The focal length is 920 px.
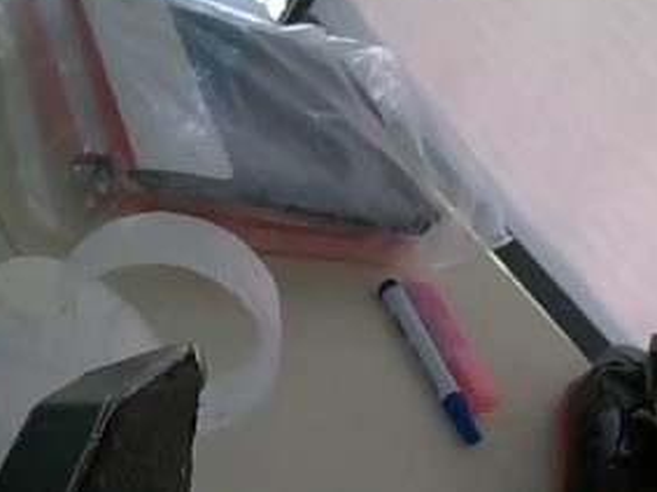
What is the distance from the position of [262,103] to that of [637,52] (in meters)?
0.444

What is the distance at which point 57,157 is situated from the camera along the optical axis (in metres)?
0.506

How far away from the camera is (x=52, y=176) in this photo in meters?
0.503

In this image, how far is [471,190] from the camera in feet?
2.162

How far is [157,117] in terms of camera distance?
0.506 metres

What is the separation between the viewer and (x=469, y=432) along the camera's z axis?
53.5 cm

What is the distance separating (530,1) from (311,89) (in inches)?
16.39

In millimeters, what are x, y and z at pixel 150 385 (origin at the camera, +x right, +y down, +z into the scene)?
(-17, 13, 88)

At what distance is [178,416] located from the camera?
3.78 inches

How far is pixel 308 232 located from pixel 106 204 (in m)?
0.131

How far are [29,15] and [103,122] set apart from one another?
0.103m

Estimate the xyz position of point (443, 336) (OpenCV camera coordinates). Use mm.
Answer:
(73, 58, 576)

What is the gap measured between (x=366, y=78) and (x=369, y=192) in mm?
112

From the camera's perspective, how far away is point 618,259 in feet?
2.889

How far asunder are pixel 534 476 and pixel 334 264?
192mm

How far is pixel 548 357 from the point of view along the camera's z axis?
0.676 m

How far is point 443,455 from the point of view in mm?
529

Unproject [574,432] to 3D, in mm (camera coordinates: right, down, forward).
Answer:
(151, 114, 549)
